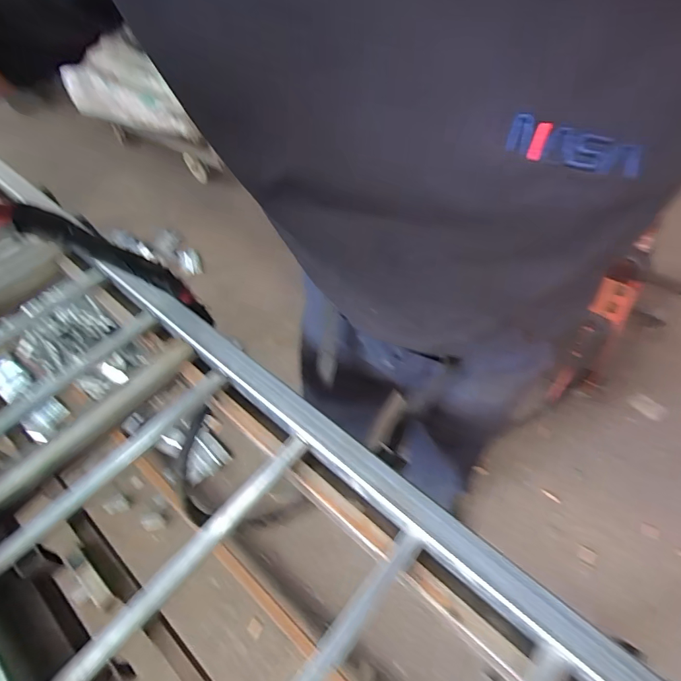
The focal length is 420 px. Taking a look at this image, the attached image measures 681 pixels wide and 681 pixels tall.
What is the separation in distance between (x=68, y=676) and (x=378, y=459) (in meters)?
0.386

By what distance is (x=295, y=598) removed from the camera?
1219 millimetres

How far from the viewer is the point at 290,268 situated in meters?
1.980

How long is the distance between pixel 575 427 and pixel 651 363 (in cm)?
38.2

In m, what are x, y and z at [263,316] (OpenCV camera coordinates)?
(-0.329, -0.105, 1.794)

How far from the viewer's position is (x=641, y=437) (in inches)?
57.44

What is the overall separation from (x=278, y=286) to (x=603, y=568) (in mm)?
1523

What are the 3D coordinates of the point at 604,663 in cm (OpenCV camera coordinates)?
(26.1, 32.0, 43.7)

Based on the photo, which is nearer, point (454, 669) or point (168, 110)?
point (454, 669)

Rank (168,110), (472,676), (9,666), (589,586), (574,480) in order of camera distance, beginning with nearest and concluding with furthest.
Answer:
(9,666)
(472,676)
(589,586)
(574,480)
(168,110)

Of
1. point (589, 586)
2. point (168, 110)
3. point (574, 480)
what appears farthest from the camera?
point (168, 110)

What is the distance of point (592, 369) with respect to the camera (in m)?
1.373

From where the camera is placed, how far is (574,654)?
43.4 cm

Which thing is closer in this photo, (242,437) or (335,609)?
(335,609)

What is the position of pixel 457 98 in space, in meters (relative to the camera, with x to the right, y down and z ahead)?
(0.065, -0.135, 0.233)

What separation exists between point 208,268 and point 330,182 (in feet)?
6.235

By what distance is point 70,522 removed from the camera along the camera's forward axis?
0.531 meters

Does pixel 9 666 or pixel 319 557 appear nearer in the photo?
pixel 9 666

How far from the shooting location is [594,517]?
53.28 inches

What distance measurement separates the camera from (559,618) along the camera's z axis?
1.520ft

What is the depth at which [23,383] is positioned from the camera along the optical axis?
65.63 inches

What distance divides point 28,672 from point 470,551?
0.500 meters

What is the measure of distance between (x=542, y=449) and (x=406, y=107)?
58.08 inches
